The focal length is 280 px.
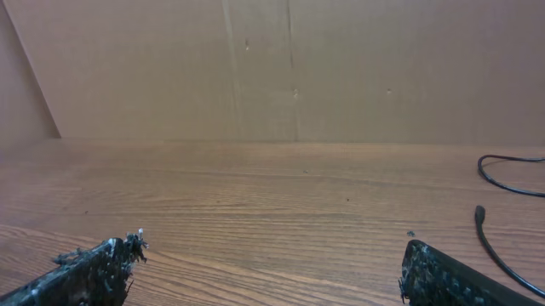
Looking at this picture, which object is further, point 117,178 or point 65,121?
point 65,121

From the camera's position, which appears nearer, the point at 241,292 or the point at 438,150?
the point at 241,292

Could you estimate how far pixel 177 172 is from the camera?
1.939 ft

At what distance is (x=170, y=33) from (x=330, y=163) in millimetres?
478

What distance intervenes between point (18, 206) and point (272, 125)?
543 mm

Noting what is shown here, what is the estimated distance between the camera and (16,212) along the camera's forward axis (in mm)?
514

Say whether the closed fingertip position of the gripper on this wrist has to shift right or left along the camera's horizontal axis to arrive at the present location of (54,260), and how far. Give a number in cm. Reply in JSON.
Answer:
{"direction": "left", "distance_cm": 30.1}

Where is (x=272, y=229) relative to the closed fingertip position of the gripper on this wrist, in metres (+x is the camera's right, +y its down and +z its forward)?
(0.003, 0.076, 0.294)

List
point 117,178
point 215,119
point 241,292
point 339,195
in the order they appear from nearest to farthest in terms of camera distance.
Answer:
point 241,292
point 339,195
point 117,178
point 215,119

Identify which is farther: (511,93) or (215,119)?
(215,119)

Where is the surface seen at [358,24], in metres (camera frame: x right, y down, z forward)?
(0.168, -0.244, 0.524)

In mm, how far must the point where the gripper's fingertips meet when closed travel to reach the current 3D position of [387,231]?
314

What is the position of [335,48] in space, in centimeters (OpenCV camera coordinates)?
(13.1, -20.7, 55.4)

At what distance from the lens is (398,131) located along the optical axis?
22.91 inches

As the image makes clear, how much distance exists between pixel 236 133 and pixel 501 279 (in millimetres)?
563

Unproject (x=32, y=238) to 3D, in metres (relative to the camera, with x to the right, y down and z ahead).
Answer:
(-0.376, 0.138, 0.434)

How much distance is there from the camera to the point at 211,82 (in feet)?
2.193

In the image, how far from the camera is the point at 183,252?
36.8 cm

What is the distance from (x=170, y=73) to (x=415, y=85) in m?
0.561

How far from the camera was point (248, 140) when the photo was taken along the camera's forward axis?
0.702m

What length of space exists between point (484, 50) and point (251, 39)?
43.7 cm

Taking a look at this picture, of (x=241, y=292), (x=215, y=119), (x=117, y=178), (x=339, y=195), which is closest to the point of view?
(x=241, y=292)

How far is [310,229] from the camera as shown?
1.246ft

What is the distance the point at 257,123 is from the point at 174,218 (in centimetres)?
31.7

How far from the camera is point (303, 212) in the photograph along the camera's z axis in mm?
417

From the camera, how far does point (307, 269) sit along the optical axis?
31.9cm

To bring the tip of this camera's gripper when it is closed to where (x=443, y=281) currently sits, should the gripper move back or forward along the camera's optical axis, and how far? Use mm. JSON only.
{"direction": "back", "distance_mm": 21}
